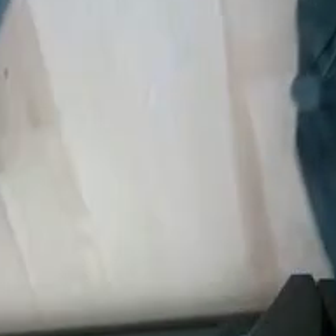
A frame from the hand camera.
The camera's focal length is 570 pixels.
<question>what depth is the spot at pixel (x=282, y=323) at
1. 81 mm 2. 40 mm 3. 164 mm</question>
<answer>1. 81 mm</answer>
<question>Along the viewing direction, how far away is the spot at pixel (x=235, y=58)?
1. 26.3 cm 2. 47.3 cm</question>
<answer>1. 26.3 cm</answer>
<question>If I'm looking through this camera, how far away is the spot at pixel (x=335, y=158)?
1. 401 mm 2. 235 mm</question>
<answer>2. 235 mm</answer>
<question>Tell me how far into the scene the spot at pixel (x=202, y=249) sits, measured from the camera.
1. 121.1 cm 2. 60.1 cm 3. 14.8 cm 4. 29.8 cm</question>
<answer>4. 29.8 cm</answer>
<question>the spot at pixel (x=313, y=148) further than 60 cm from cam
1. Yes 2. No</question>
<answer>2. No</answer>
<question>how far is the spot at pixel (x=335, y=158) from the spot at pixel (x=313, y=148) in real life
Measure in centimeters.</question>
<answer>1.0 cm</answer>
